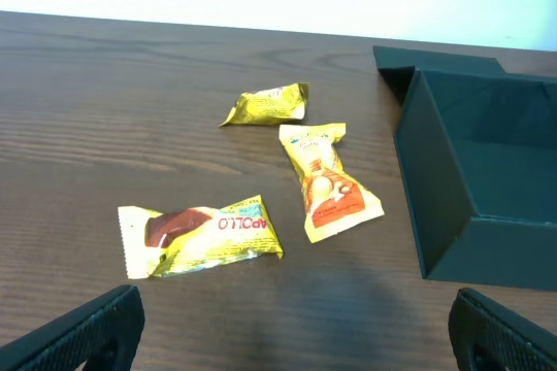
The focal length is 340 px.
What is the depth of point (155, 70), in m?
0.446
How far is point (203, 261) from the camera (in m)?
0.244
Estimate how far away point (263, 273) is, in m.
0.247
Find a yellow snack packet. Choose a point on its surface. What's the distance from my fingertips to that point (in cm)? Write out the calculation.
Where the fingertips would meet: at (290, 304), depth ≈ 9.5 cm
Yellow snack packet: at (274, 106), depth ≈ 35.9 cm
Ahead = object depth - fingertip depth = 35.9 - 9.5 = 26.4 cm
Right of the fingertips ≈ -2.0 cm
Down from the fingertips ≈ -11.9 cm
Total distance = √(ahead² + right² + down²) = √(26.4² + (-2.0)² + (-11.9)²) = 29.0 cm
